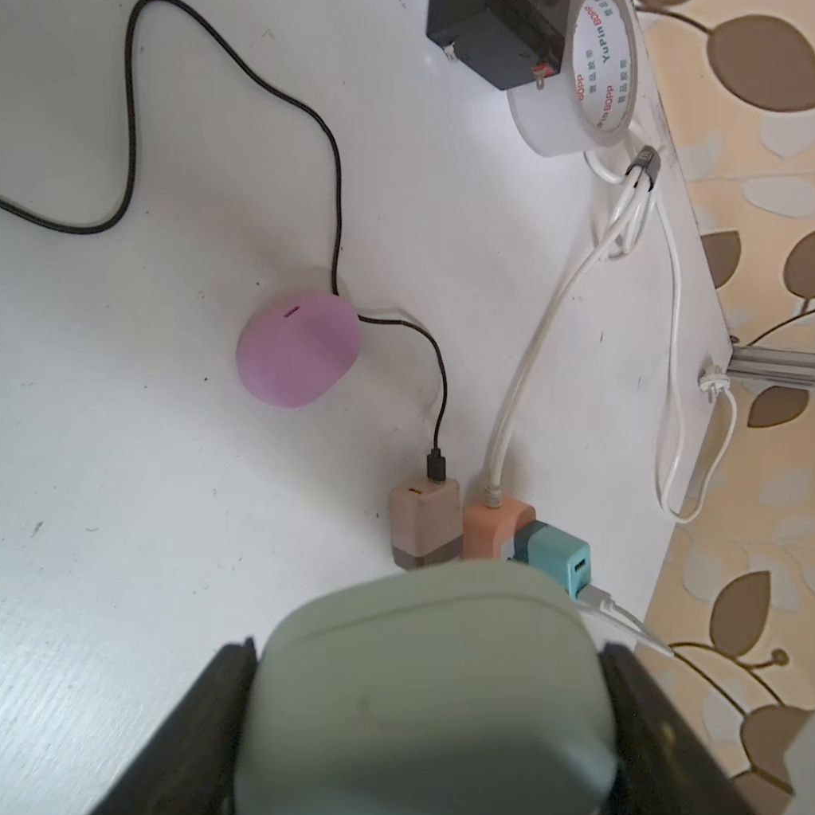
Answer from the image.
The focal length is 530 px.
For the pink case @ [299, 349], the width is 0.059 m.
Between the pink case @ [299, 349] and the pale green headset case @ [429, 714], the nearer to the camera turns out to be the pale green headset case.
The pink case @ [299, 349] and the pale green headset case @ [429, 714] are 0.182 m apart.
